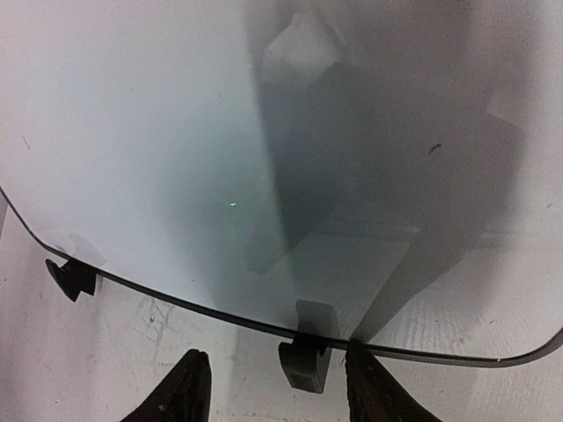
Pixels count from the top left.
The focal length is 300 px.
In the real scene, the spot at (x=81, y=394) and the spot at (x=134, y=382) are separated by 71 mm, point to point.
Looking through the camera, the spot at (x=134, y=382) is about 153 mm away.
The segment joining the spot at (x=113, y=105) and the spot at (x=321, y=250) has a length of 65 mm.
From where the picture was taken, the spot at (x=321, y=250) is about 75 mm away.
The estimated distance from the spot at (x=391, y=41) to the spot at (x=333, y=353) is 118 mm.
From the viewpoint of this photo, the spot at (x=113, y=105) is 68 mm away.
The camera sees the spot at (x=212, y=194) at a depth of 75 mm.
